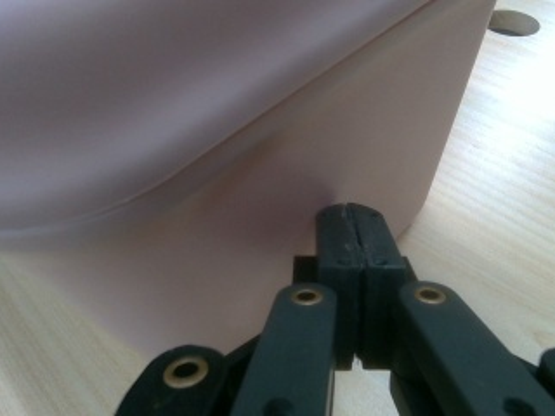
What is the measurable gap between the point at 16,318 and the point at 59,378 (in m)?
0.04

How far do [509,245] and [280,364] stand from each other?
16.9 centimetres

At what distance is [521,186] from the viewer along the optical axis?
0.651ft

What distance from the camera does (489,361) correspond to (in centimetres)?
5.2

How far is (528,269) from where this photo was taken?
170 mm

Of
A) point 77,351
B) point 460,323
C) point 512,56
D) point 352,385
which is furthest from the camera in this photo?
point 512,56

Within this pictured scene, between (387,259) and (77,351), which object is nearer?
(387,259)

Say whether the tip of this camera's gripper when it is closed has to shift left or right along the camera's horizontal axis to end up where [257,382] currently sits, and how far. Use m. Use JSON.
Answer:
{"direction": "left", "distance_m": 0.021}

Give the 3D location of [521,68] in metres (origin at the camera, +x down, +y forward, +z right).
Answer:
(-0.102, 0.260, 0.178)

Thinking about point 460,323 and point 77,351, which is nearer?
point 460,323

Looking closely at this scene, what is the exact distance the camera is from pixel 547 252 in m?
0.17

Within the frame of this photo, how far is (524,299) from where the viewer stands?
162 millimetres

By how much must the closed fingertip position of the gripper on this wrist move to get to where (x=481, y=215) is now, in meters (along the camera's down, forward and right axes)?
(-0.004, 0.079, 0.089)

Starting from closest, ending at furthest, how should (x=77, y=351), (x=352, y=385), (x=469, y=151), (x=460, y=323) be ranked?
1. (x=460, y=323)
2. (x=352, y=385)
3. (x=77, y=351)
4. (x=469, y=151)

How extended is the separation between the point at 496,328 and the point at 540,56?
224mm

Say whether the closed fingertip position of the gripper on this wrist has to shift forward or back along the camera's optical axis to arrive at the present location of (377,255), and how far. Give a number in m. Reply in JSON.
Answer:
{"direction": "back", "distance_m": 0.031}

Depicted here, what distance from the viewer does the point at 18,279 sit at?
0.21 meters

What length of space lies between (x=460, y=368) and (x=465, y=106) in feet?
0.77

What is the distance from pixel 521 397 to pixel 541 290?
149mm

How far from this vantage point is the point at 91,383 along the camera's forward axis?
16.8cm

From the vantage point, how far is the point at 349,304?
78 millimetres

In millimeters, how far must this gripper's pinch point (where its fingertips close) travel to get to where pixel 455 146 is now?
150

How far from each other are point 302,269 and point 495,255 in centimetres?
13.5

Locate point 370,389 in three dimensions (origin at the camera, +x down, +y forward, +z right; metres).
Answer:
(0.074, 0.150, 0.038)

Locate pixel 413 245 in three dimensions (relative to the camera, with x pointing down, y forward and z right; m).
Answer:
(0.019, 0.185, 0.069)

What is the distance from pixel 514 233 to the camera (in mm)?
182
